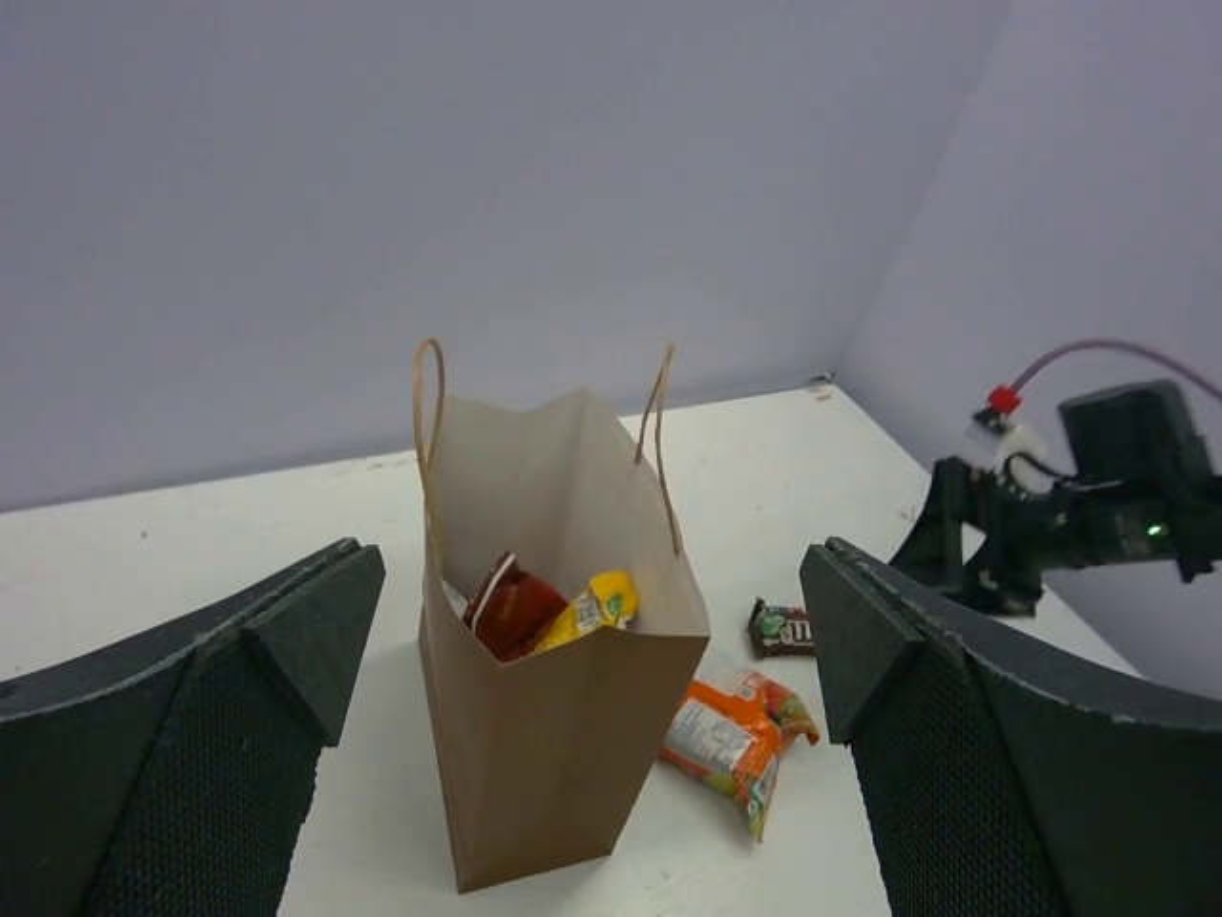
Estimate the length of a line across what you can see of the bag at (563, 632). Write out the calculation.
True span: about 32.4 cm
Edge pixels: (557, 400), (569, 864)
Span in pixels = sqrt((569 - 557)^2 + (864 - 400)^2) = 464 px
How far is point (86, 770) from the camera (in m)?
0.071
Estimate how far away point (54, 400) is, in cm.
60.5
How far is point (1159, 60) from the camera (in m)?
0.749
